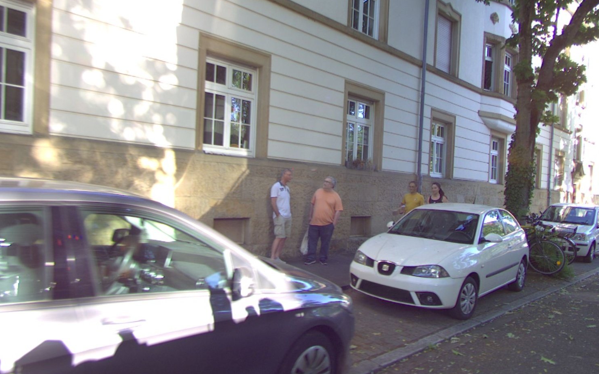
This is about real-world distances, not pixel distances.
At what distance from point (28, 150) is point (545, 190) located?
20309 mm

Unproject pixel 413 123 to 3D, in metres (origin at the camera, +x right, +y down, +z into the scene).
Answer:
(3.17, -1.70, 11.46)

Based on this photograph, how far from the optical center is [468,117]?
13735 mm

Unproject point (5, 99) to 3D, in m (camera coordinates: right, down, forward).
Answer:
(-3.82, -1.09, 5.06)

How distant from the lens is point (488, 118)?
14620mm

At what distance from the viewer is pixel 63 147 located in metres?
5.37

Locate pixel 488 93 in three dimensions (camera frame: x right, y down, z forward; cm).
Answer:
(658, -314, 1451)

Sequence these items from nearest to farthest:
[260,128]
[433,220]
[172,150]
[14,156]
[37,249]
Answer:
[37,249], [14,156], [172,150], [433,220], [260,128]

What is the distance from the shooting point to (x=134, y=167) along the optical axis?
6059 mm

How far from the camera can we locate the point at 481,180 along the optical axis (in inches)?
568

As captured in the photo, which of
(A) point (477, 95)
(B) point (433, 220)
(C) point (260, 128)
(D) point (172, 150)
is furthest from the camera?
(A) point (477, 95)

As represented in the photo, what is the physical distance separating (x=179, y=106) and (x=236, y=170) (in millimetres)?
1493

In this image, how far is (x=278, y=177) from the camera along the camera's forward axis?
8.04 m

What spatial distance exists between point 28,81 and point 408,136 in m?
8.98

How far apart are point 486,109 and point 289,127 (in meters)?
9.16

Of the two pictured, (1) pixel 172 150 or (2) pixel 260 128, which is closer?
(1) pixel 172 150

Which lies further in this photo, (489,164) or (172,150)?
(489,164)

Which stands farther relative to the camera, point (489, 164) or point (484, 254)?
point (489, 164)

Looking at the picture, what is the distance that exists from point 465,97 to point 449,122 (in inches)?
39.5

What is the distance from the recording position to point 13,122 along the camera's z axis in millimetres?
5194

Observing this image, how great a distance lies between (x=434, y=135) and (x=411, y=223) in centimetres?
700

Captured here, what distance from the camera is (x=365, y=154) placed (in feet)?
35.3

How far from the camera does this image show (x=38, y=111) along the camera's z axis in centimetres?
519
